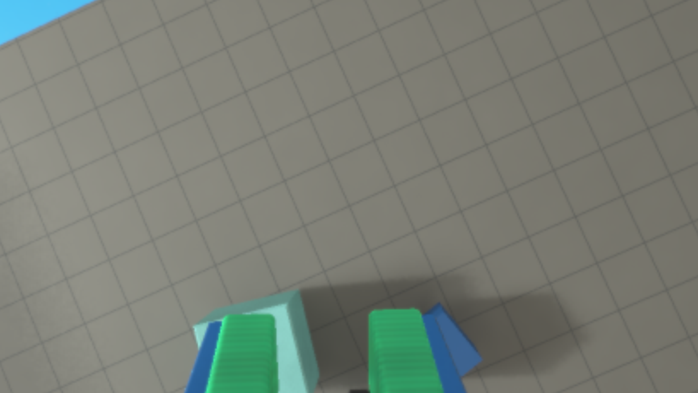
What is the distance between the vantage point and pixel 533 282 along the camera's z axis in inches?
17.08

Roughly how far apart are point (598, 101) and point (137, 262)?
0.977 feet

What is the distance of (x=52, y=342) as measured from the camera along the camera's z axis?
449 mm

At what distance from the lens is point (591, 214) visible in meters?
0.431

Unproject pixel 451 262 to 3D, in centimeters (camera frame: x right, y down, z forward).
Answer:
(6.2, 3.9, 43.6)

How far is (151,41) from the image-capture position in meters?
0.442

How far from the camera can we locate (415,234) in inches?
17.19

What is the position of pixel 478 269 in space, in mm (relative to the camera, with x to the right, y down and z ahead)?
(78, 43, 435)

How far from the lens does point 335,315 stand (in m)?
0.440

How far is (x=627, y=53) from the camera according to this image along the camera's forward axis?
0.428m

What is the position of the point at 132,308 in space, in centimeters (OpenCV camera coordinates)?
(-13.5, 6.9, 44.6)

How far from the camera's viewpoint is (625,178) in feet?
1.410

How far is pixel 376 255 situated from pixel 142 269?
0.146 m

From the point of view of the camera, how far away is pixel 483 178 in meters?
0.434
